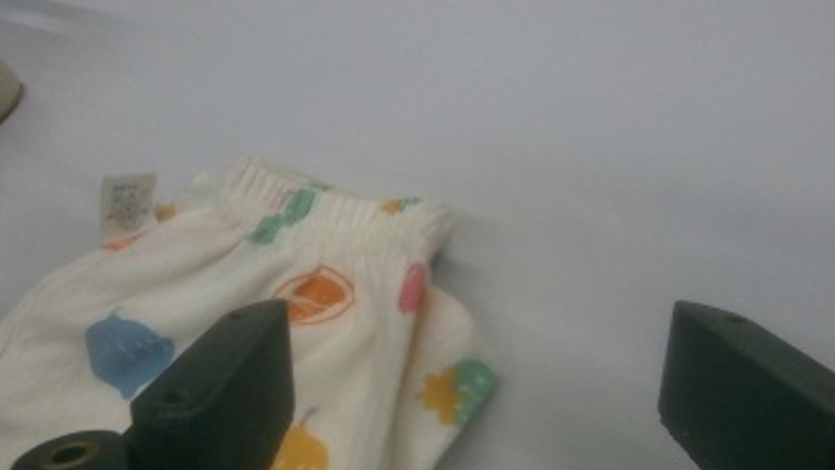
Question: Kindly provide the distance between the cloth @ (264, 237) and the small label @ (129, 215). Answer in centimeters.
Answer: 5.9

